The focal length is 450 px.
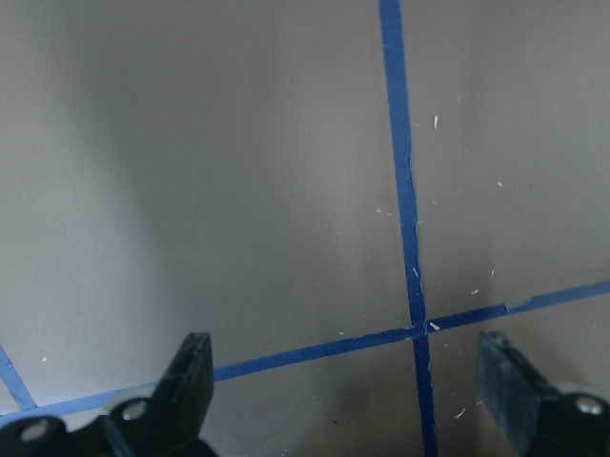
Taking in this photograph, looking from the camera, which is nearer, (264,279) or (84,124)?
(84,124)

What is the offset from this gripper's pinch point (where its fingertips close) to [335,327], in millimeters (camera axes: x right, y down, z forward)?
(2, 21, 109)

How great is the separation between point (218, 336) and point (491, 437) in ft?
0.695

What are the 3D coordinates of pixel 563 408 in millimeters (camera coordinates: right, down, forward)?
(53, 39, 94)

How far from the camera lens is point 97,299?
24.4 centimetres

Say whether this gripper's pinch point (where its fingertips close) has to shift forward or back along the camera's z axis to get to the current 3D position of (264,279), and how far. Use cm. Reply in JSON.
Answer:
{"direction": "forward", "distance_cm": 9.1}

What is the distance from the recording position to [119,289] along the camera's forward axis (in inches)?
9.57

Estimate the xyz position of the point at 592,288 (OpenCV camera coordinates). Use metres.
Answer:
(0.174, 0.038, 0.277)

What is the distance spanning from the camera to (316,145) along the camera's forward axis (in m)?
0.223

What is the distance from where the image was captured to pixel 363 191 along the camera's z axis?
23.6 cm

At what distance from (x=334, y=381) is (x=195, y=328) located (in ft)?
0.308

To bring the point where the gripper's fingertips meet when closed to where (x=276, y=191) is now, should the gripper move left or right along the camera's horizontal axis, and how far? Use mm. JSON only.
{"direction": "left", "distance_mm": 30}

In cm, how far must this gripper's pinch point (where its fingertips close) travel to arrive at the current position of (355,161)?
10.1

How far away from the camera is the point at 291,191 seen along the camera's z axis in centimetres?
23.1

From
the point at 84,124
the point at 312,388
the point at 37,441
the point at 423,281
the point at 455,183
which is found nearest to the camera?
the point at 37,441

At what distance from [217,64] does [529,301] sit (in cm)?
22.6

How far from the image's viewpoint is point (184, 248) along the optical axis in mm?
238

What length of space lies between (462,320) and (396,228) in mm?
80

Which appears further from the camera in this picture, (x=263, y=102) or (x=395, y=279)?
(x=395, y=279)

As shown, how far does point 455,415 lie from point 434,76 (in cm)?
22.7

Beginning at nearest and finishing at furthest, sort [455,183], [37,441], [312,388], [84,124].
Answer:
1. [37,441]
2. [84,124]
3. [455,183]
4. [312,388]

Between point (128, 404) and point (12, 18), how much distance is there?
179 millimetres

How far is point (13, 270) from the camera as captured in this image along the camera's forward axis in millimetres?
233

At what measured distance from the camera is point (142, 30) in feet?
0.640

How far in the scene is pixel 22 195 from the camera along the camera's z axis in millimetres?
218

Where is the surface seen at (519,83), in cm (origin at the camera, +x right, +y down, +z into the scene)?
(10.3, -7.2, 22.2)

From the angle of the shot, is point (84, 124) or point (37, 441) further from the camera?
point (84, 124)
